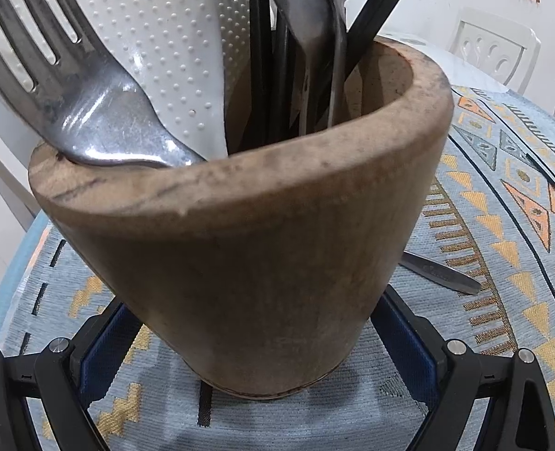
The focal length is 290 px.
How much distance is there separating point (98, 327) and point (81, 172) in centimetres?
6.4

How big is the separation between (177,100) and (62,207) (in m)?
0.037

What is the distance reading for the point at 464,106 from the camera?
0.311 metres

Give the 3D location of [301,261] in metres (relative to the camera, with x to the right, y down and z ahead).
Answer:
(0.003, 0.005, 0.038)

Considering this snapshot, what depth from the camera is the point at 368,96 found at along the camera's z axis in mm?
72

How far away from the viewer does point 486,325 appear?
124 millimetres

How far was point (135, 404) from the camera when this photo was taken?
4.20 inches

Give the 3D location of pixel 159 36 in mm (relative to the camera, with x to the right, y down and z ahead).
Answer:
(-26, -42, 50)

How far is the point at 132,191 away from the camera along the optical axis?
1.17 inches

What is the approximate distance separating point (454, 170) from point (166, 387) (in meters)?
0.267

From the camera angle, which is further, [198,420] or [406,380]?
[198,420]

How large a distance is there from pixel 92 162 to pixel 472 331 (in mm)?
178

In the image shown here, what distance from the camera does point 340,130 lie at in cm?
3.2

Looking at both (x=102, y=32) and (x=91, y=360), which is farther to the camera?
(x=91, y=360)

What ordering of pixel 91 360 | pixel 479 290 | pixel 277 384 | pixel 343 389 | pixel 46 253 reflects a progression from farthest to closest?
pixel 46 253 > pixel 479 290 > pixel 343 389 > pixel 277 384 > pixel 91 360

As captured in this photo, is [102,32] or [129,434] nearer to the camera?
[102,32]

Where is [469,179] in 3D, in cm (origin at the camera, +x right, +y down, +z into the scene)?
(17.2, -3.7, 20.9)

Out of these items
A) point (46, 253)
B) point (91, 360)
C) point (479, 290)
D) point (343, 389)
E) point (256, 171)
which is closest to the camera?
point (256, 171)

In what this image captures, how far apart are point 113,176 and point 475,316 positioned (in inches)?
7.00

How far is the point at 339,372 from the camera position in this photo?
4.73 inches

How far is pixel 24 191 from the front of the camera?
0.275 metres

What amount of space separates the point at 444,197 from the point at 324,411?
0.173 meters

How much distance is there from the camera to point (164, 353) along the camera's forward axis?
0.418 ft
